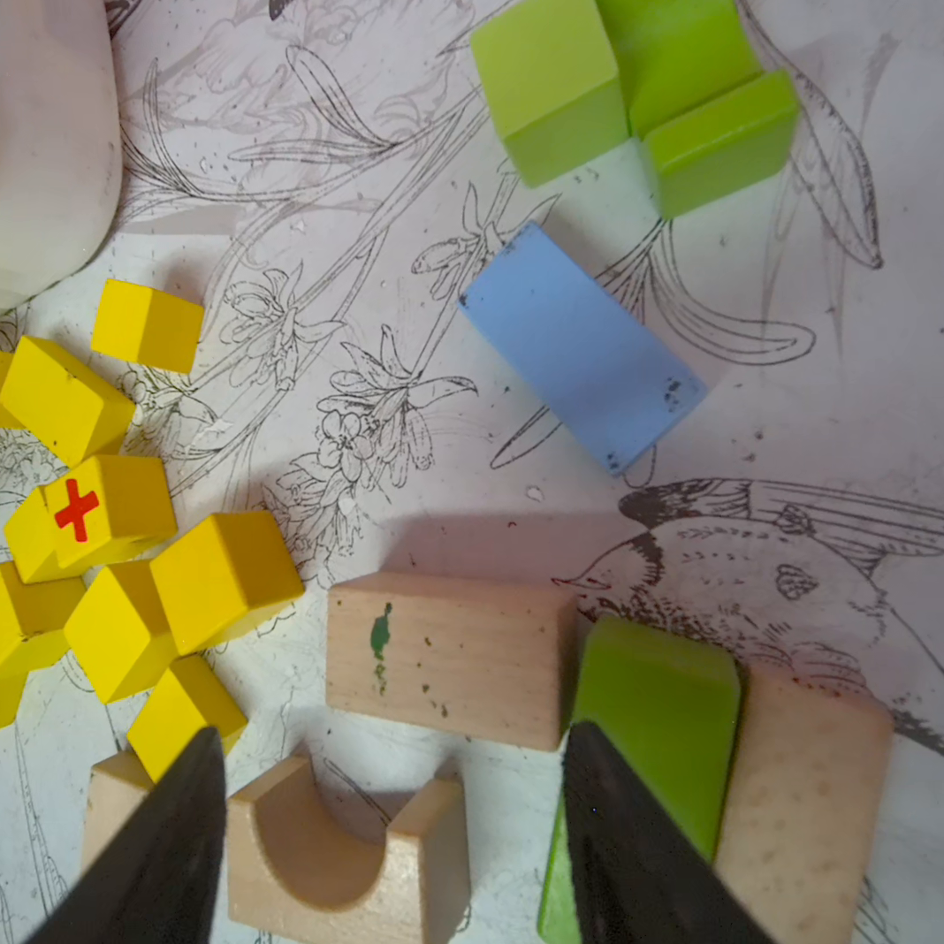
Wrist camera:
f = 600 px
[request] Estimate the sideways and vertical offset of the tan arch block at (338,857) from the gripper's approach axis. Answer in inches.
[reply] 0.6 inches left, then 3.5 inches down
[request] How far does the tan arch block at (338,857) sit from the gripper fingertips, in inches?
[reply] 3.9 inches
